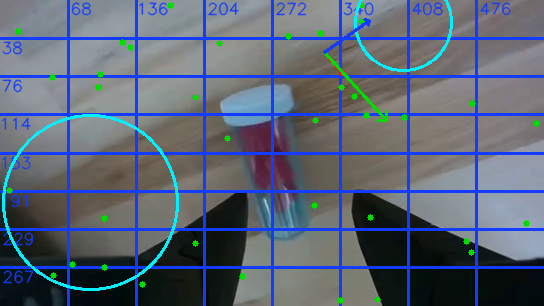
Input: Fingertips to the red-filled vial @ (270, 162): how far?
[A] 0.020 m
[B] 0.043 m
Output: [A]
